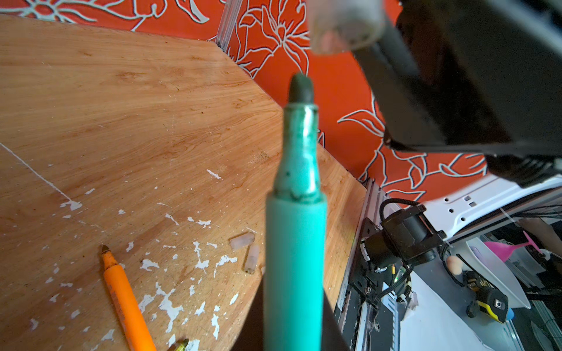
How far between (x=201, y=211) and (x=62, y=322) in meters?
0.160

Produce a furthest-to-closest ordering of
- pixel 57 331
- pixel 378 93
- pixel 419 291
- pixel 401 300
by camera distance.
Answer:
1. pixel 419 291
2. pixel 401 300
3. pixel 57 331
4. pixel 378 93

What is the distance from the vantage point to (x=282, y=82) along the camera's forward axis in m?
0.718

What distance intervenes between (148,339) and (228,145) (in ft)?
1.001

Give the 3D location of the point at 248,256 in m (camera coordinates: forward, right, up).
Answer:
(0.293, -0.056, -0.121)

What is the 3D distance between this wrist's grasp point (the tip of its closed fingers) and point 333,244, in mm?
340

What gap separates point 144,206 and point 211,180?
0.104 metres

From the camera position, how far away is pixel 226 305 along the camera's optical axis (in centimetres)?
24.5

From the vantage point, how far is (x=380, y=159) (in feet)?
2.179

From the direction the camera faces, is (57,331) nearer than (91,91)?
Yes

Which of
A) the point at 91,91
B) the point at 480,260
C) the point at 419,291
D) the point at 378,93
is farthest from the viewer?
the point at 480,260

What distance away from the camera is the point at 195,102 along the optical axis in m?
0.447

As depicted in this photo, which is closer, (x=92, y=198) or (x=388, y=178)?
(x=92, y=198)

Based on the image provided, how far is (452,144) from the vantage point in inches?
2.75

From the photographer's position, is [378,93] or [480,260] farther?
[480,260]

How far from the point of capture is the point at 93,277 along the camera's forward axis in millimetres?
201

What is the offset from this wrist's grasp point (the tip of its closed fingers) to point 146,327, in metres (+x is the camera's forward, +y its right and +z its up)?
(0.105, -0.140, -0.099)

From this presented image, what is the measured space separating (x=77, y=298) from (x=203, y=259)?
0.116 m

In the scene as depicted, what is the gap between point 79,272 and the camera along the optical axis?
198mm

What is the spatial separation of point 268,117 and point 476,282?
0.768m

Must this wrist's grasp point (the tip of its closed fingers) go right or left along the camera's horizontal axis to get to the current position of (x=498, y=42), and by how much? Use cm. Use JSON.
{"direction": "right", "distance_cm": 4.5}

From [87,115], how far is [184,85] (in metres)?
0.207

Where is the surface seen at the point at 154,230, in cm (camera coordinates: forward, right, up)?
(25.4, -16.9, -7.4)

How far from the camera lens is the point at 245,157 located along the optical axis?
42.5 cm

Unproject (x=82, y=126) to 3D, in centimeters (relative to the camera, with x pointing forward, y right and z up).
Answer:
(28.5, -29.5, 5.7)

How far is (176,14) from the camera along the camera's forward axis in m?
0.569

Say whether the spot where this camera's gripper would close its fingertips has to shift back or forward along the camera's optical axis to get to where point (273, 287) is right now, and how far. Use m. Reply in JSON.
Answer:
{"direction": "back", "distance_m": 0.049}
